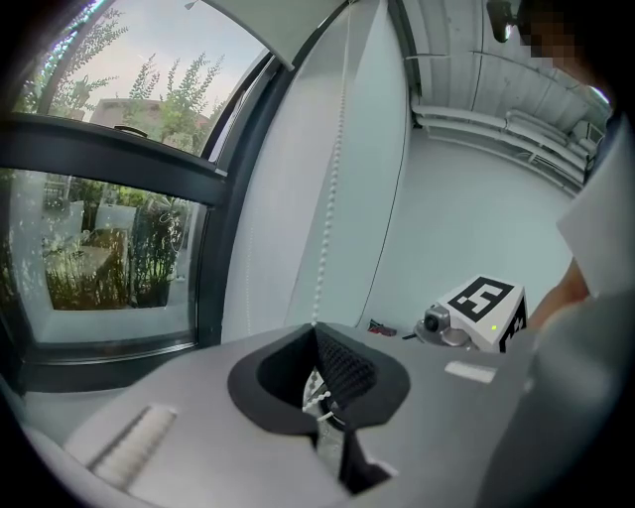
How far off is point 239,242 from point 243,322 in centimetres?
20.2

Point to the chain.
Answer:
(332, 199)

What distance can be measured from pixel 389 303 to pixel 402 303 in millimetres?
127

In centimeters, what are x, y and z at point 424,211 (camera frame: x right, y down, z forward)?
(113.0, -39.6, 129.4)

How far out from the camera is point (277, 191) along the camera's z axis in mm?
285

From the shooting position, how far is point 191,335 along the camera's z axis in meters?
0.469

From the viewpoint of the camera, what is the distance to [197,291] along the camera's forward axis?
1.410ft

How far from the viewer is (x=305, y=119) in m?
0.259

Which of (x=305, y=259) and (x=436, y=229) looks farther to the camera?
(x=436, y=229)

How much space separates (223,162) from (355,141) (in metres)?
0.312

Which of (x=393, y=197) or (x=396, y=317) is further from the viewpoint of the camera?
(x=396, y=317)

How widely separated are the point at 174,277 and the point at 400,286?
5.443 feet

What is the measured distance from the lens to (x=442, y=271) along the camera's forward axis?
1.162 m

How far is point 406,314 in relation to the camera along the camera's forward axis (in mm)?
1263

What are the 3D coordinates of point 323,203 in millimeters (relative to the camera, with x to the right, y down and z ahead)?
(18, -77, 239)

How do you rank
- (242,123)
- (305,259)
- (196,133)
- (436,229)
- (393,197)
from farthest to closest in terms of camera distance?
1. (436,229)
2. (393,197)
3. (196,133)
4. (242,123)
5. (305,259)

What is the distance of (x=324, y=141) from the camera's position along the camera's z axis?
0.227 m

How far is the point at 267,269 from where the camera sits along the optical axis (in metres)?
0.286
